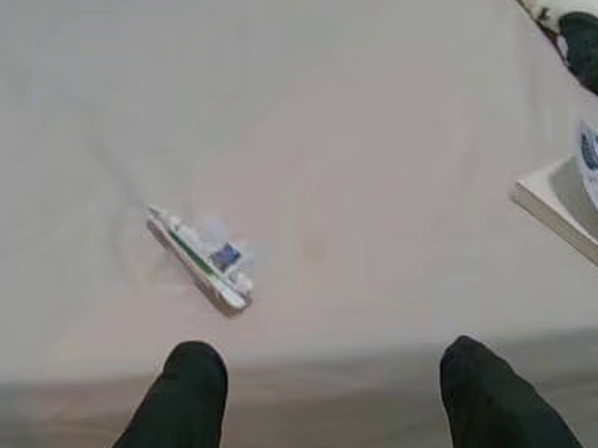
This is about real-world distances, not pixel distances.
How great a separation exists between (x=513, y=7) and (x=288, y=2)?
29.9 centimetres

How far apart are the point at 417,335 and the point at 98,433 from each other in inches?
10.89

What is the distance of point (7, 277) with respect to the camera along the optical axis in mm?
571

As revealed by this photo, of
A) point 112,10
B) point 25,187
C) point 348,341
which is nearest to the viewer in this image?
point 348,341

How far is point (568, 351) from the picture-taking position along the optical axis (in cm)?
50.7

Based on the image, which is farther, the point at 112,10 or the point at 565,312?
the point at 112,10

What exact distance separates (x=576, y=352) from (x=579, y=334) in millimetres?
16

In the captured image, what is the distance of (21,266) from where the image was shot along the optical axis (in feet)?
1.901

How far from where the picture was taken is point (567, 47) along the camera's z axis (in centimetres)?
73.5

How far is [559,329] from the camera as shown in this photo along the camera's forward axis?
0.505 m

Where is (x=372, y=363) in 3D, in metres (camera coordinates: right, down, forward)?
(0.059, 0.112, 0.507)

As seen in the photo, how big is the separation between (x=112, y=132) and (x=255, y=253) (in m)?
0.253

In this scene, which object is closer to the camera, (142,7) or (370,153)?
(370,153)

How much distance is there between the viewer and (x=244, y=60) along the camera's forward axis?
814mm

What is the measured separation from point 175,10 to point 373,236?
0.511 meters

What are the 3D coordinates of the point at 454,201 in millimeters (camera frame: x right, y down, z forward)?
(145, -19, 607)

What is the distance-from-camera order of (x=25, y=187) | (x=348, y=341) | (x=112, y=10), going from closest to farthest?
1. (x=348, y=341)
2. (x=25, y=187)
3. (x=112, y=10)

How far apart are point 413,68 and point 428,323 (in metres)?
0.375

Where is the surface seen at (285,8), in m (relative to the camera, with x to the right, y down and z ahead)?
(-0.018, -0.293, 0.900)

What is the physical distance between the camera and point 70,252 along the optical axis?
58.8 cm

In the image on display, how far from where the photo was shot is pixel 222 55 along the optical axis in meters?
0.823

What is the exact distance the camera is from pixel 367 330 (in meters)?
0.512

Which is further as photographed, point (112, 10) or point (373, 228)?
point (112, 10)
